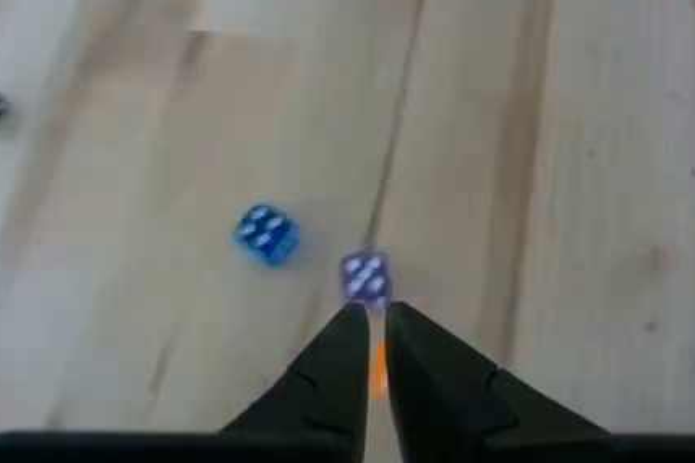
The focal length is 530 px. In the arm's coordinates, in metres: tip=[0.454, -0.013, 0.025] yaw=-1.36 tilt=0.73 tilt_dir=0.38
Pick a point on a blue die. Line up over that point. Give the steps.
Blue die: pixel (266, 230)
Where the gripper would land: (389, 350)
Gap right in the image: about -0.034 m
Gap up in the image: about 0.034 m
Image right, in the arm's axes = (cos(yaw), sin(yaw)) = (cos(-1.36), sin(-1.36)) = (0.209, -0.978)
Image up, in the arm's axes = (-sin(yaw), cos(yaw)) = (0.978, 0.209)
Move = gap right * image right + gap up * image up = -0.034 * (0.209, -0.978) + 0.034 * (0.978, 0.209) = (0.026, 0.040) m
Goal = tip + move = (0.454, -0.013) + (0.026, 0.040) = (0.480, 0.027) m
Distance to move = sqrt(0.026^2 + 0.040^2) = 0.048 m
Lined up before moving (within 0.02 m)? 0.048 >= 0.02, so no
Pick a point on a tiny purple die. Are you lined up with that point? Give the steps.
Tiny purple die: pixel (363, 266)
Where the gripper would land: (389, 350)
Gap right in the image: about -0.006 m
Gap up in the image: about 0.022 m
Image right, in the arm's axes = (cos(yaw), sin(yaw)) = (cos(-1.36), sin(-1.36)) = (0.209, -0.978)
Image up, in the arm's axes = (-sin(yaw), cos(yaw)) = (0.978, 0.209)
Move = gap right * image right + gap up * image up = -0.006 * (0.209, -0.978) + 0.022 * (0.978, 0.209) = (0.020, 0.010) m
Goal = tip + move = (0.454, -0.013) + (0.020, 0.010) = (0.474, -0.003) m
Distance to move = sqrt(0.020^2 + 0.010^2) = 0.022 m
Lined up (within 0.02 m)? 0.022 >= 0.02, so no
